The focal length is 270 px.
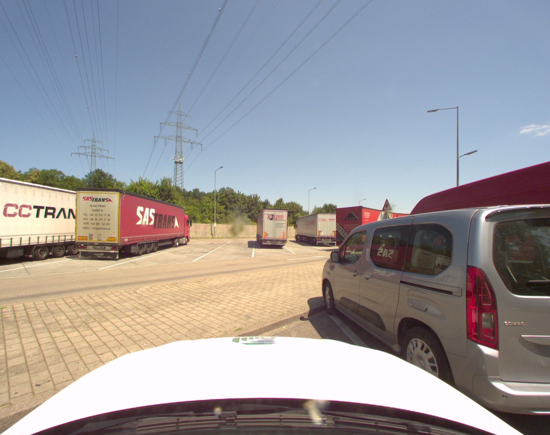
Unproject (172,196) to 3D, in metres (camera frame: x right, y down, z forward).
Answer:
(-17.57, -3.53, 43.91)

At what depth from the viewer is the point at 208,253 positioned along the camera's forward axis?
65.7 feet

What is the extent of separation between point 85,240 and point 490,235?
17.2m

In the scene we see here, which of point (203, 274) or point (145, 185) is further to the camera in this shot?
point (145, 185)

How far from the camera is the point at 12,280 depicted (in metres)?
8.31

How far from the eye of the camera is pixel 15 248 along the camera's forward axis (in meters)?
11.8

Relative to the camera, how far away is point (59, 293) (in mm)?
6266

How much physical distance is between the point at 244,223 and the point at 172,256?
40.0 m

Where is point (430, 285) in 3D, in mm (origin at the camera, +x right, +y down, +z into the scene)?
(1370, 607, 2501)

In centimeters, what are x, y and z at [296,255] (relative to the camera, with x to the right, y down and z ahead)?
(155, 285, 2049)

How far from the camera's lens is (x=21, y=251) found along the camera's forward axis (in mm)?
11941

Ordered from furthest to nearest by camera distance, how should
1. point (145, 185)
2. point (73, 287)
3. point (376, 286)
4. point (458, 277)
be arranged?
point (145, 185)
point (73, 287)
point (376, 286)
point (458, 277)

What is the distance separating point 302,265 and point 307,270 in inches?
57.4

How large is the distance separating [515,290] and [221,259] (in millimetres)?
15465

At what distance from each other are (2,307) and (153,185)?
4240 centimetres

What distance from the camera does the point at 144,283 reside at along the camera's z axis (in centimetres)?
768

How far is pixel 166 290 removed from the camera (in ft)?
21.0

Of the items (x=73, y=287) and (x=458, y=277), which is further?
(x=73, y=287)

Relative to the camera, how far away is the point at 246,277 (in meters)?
8.51

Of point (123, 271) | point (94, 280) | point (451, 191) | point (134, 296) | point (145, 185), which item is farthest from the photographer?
point (145, 185)

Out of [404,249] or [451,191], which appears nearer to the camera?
[404,249]

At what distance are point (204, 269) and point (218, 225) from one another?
125ft

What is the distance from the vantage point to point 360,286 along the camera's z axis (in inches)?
150
